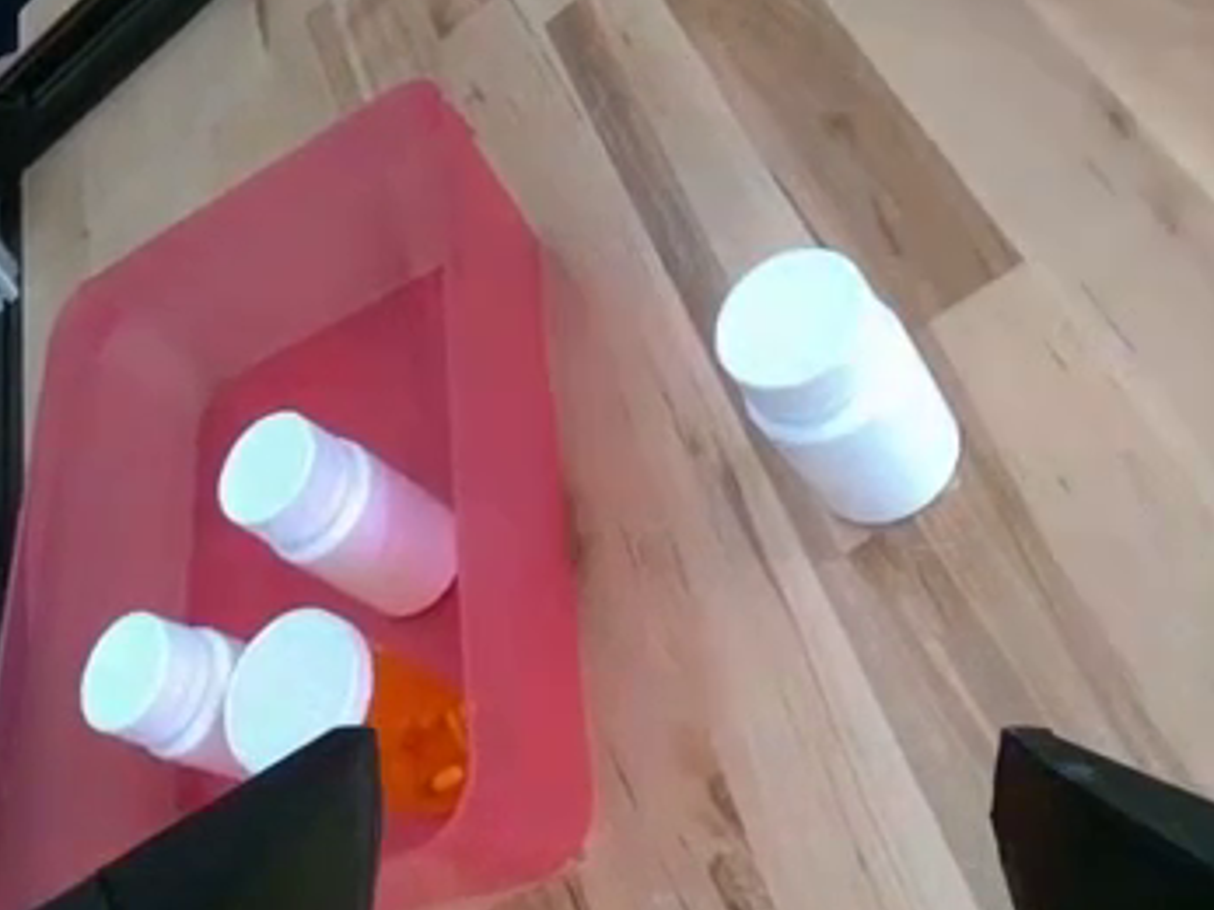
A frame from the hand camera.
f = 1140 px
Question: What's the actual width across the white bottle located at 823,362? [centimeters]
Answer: about 3.8 centimeters

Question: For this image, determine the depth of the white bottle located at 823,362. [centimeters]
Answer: about 24.1 centimeters

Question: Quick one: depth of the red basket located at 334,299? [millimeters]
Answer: about 441 millimeters

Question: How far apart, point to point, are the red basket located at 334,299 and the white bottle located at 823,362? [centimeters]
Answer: about 25.7 centimeters

